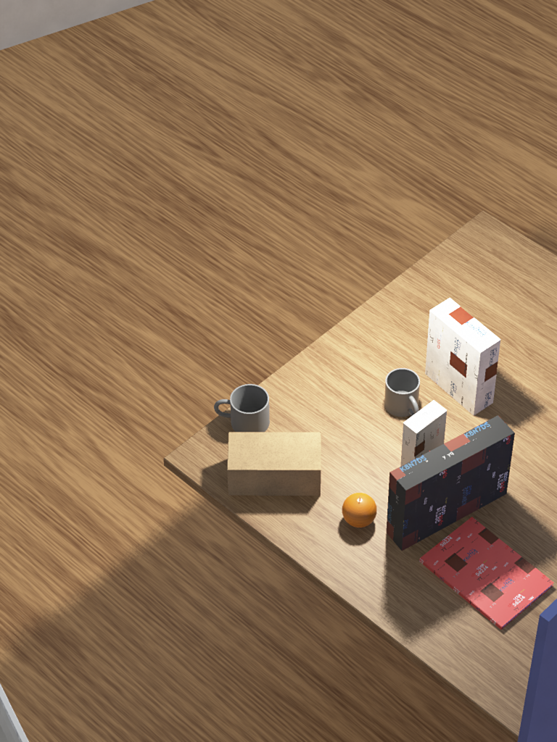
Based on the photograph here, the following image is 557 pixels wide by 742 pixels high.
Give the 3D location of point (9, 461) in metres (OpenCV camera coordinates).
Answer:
(-0.717, 0.242, 4.803)

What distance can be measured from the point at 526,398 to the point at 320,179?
1.693 meters

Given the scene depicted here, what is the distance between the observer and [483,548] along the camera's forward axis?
3734mm

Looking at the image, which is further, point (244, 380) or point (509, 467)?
point (244, 380)

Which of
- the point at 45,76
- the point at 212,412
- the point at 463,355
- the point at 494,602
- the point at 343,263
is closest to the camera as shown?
the point at 494,602

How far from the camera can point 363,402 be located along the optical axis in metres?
4.014

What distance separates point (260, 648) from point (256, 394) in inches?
30.19

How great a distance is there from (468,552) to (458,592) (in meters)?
0.100

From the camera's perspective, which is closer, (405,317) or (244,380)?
(405,317)

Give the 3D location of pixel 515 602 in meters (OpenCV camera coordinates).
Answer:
(0.478, 0.468, 3.644)

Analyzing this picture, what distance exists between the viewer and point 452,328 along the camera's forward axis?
3.874 metres

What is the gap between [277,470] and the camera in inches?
148.81

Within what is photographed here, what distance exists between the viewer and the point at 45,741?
13.925ft

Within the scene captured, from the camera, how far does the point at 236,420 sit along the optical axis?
12.884ft

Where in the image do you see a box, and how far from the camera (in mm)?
(449, 482), 3669 mm

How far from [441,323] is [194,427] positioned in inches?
45.73

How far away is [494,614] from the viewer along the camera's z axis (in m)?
3.625

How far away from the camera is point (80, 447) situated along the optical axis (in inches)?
190.26
